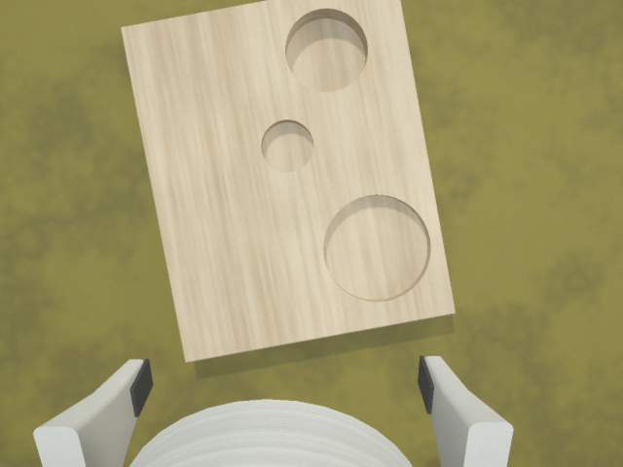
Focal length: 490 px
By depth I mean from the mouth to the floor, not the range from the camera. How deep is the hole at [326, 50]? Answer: 1 cm
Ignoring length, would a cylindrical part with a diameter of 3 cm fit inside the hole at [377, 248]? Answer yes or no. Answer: yes
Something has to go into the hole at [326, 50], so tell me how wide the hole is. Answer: 4 cm
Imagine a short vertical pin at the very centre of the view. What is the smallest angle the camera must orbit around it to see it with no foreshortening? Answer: 88°
